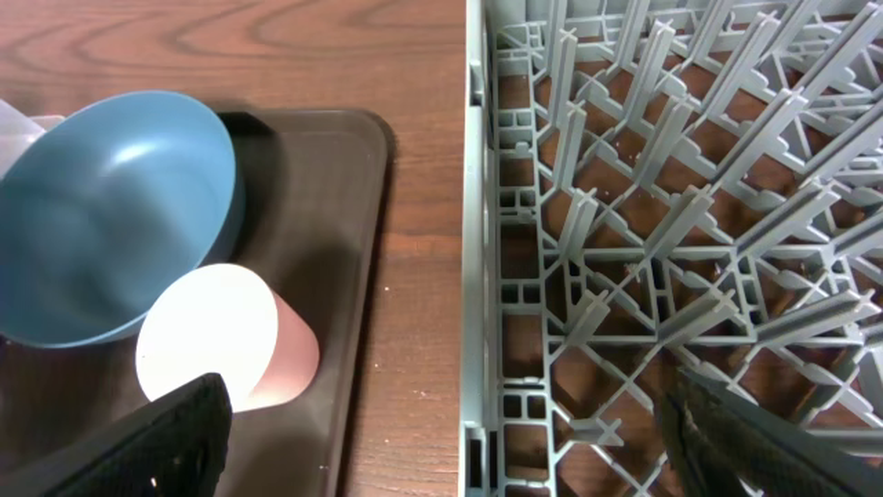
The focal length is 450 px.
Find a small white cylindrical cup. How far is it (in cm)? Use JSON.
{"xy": [222, 329], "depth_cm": 22.4}
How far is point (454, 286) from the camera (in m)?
0.31
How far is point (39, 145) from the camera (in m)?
0.35
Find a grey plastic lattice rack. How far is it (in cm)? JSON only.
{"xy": [782, 54], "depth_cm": 32.4}
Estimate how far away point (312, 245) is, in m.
0.33
